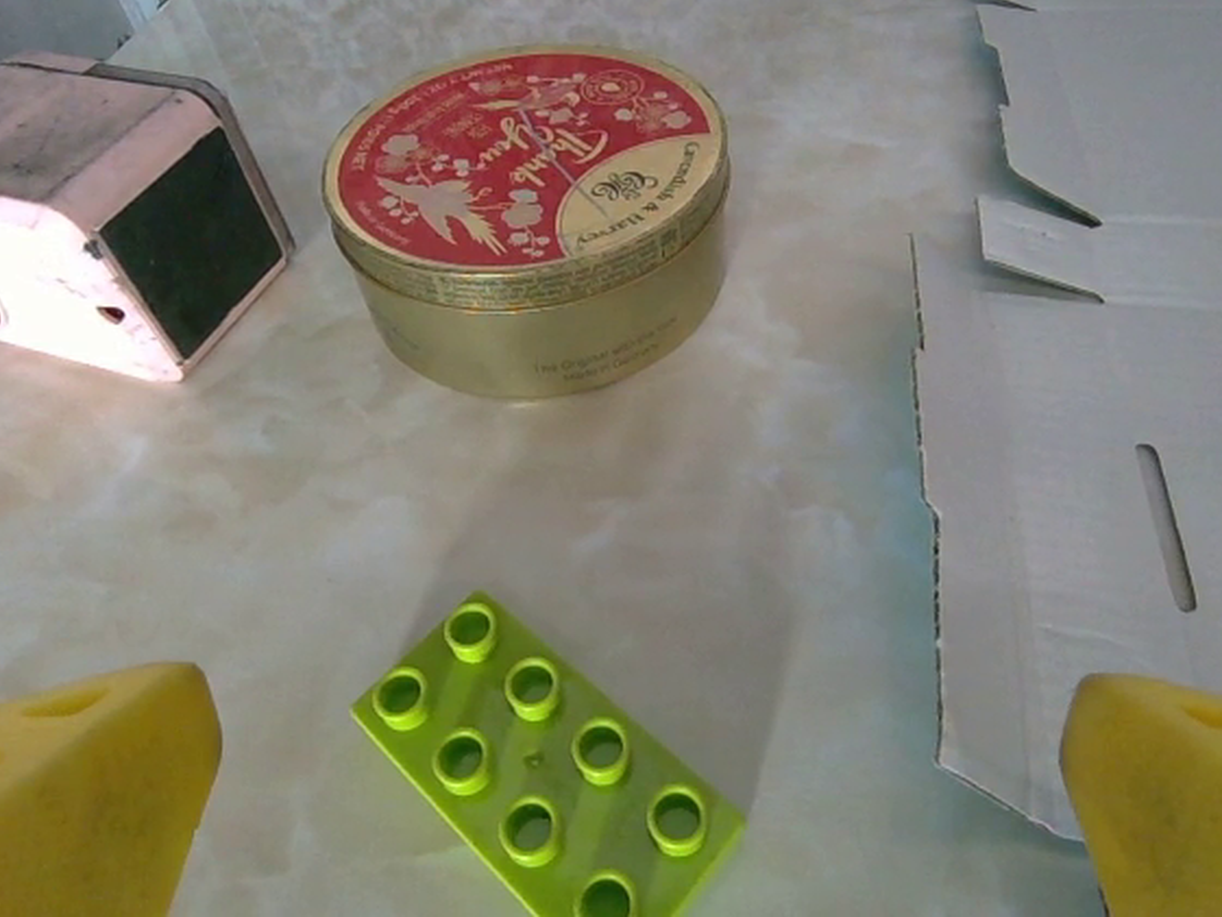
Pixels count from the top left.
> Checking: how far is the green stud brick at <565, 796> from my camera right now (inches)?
5.3 inches
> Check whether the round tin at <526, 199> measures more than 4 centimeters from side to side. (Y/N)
Y
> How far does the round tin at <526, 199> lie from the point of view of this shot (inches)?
7.6 inches
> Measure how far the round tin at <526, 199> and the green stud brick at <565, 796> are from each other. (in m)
0.124 meters
